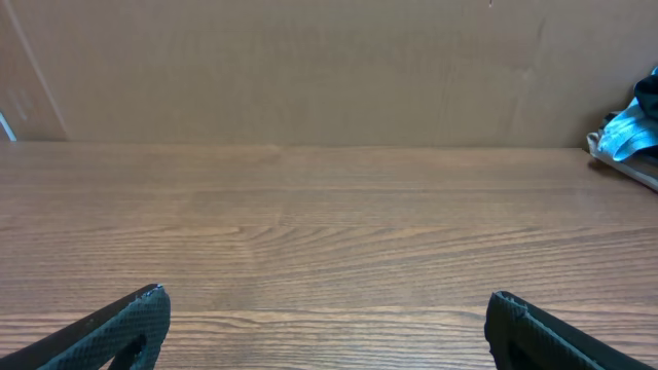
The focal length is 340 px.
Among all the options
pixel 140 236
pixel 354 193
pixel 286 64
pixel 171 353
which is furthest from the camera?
pixel 286 64

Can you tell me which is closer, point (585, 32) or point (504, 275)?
point (504, 275)

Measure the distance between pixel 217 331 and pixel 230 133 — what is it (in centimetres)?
40.1

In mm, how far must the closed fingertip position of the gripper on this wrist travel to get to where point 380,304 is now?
232

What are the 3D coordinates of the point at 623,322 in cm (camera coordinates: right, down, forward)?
(26.6, 12.3, 30.0)

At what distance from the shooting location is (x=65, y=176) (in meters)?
0.495

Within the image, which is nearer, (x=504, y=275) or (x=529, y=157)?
(x=504, y=275)

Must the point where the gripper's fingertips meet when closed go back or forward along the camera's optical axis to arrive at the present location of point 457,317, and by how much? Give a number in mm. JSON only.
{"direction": "forward", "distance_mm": 204}

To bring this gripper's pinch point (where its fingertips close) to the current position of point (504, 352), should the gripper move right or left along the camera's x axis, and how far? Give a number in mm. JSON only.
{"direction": "right", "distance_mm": 47}

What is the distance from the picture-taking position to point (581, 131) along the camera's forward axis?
0.644m

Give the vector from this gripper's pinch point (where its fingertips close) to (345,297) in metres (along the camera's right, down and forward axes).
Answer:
(0.016, 0.072, 0.220)

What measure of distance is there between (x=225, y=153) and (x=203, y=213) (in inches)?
7.18

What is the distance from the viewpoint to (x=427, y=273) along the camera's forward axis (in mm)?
345

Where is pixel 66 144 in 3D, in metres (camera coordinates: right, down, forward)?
(-0.473, -0.075, 0.593)

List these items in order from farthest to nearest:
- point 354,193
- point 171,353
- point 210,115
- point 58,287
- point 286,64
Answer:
1. point 210,115
2. point 286,64
3. point 354,193
4. point 58,287
5. point 171,353

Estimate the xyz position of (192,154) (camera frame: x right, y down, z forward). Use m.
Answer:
(-0.236, -0.054, 0.574)

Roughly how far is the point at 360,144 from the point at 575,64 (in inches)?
15.67

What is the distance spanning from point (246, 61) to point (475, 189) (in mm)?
410

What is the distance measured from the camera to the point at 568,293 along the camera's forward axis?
327 millimetres

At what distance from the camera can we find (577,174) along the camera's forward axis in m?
0.554

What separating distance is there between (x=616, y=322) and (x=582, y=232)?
5.68 inches

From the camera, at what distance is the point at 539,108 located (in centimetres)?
61.5

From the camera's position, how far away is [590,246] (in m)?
0.391

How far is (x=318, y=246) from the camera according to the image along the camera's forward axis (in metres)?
0.377

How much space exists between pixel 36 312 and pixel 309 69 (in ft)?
1.502

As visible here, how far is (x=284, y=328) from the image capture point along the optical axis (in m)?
0.284

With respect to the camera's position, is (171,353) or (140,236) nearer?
(171,353)
